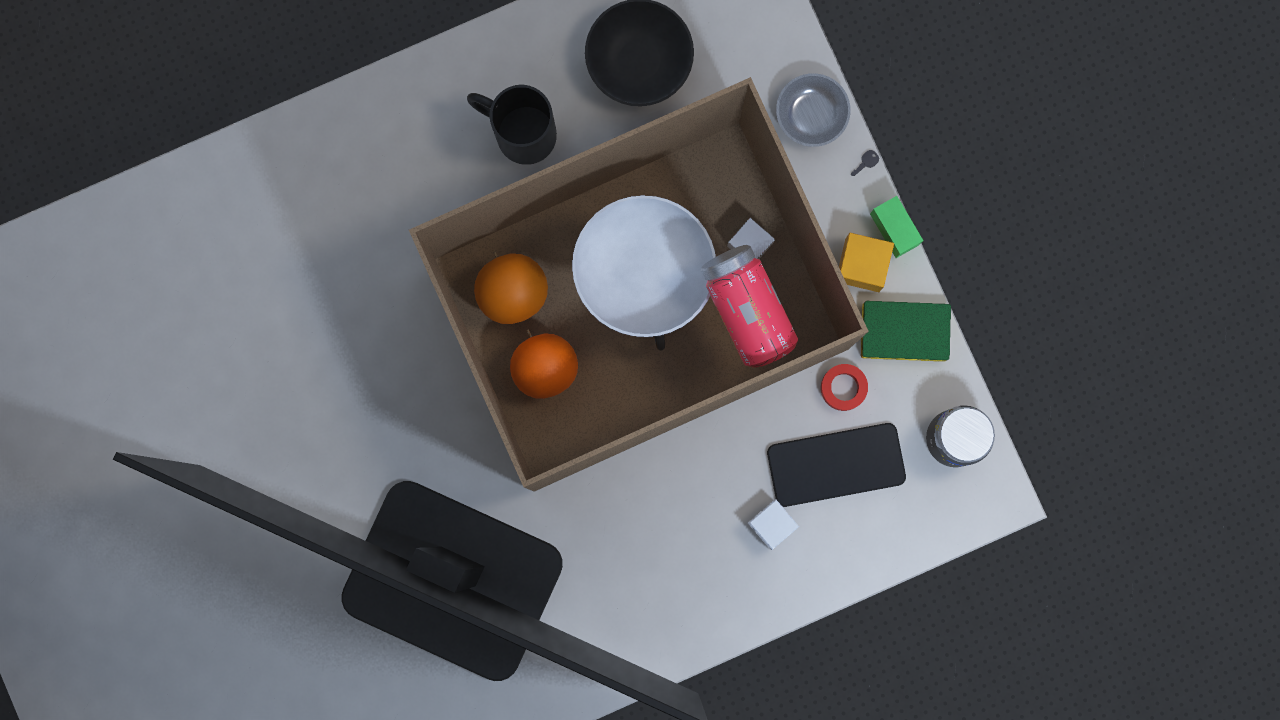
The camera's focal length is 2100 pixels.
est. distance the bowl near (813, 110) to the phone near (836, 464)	0.42 metres.
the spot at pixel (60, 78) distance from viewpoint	3.31 metres.
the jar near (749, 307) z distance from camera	2.24 metres.
